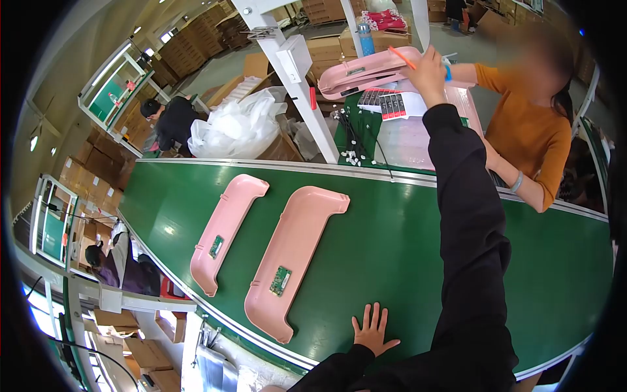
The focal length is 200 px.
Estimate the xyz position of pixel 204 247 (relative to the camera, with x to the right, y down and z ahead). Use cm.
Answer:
(-46.7, 22.0, 70.6)

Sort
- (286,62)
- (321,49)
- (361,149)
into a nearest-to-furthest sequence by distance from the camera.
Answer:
(286,62)
(361,149)
(321,49)

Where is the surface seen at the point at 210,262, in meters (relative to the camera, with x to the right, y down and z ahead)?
(-0.423, 0.269, 0.675)

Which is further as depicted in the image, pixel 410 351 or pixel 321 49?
pixel 321 49

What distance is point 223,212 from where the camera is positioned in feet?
2.45

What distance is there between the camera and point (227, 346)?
1.649ft

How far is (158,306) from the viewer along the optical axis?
1.534ft

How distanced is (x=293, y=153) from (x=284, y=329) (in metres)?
1.18

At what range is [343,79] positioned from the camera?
0.82 meters

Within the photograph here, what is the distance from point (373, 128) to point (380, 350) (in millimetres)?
732

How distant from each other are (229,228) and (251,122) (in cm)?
81.3

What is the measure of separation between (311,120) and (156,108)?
5.262 ft

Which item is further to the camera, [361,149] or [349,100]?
[349,100]

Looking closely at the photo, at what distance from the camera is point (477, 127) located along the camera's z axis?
55.4cm

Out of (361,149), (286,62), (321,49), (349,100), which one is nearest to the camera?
(286,62)

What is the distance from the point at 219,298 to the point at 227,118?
1.07 m

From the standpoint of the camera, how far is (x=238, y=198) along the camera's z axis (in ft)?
2.46

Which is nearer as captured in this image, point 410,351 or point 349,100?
point 410,351

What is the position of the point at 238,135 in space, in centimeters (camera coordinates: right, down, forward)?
(-54.4, -39.4, 124.5)

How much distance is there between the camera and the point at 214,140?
1.22m

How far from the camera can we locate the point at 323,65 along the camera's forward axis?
1713mm

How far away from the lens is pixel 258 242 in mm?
653

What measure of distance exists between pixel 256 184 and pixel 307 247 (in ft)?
1.03
